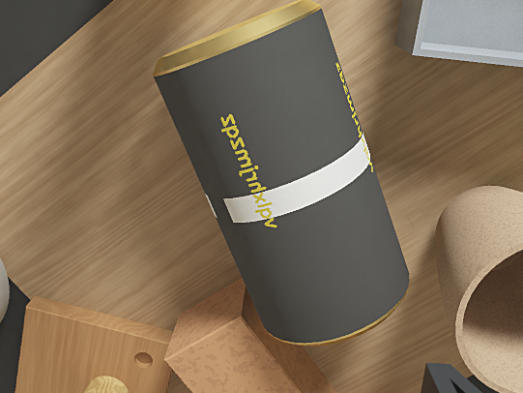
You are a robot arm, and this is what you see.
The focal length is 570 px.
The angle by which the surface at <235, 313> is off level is 89 degrees.
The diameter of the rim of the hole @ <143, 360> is 1.0 cm.
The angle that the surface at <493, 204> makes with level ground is 81 degrees.
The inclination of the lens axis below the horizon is 70 degrees.
